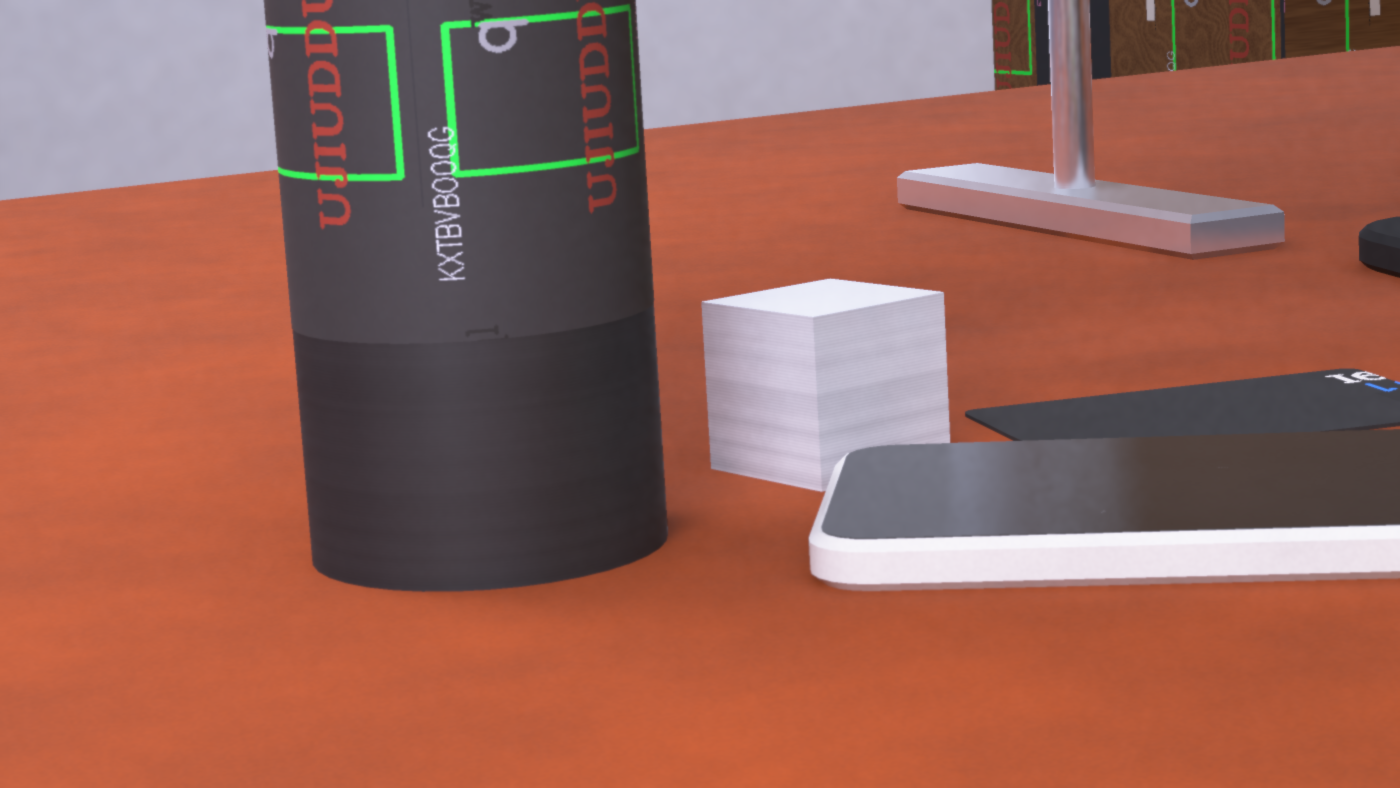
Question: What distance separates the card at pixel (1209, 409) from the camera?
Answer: 554mm.

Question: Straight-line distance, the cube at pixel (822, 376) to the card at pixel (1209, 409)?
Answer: 93mm.

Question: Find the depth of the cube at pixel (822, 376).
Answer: 504mm.

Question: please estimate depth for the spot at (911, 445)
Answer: 501mm.

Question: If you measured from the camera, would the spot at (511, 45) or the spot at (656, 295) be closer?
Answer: The spot at (511, 45).

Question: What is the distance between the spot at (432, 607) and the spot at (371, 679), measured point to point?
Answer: 39mm.

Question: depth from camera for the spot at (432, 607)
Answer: 443mm.

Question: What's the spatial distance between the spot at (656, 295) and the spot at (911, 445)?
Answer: 252mm.

